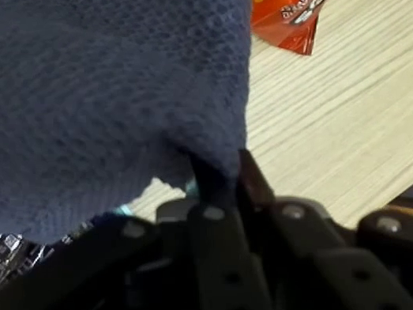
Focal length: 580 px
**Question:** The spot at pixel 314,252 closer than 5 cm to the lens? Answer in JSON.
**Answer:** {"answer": false}

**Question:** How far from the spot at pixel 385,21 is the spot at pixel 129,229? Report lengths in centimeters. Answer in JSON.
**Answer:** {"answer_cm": 38.4}

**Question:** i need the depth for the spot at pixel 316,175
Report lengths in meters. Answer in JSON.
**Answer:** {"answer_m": 0.455}

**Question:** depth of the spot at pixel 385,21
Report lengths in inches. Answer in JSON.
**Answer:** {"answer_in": 17.9}

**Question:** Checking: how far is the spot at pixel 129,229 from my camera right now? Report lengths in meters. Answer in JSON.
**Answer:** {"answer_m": 0.121}

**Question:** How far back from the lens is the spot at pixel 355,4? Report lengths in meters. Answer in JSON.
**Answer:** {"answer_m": 0.439}

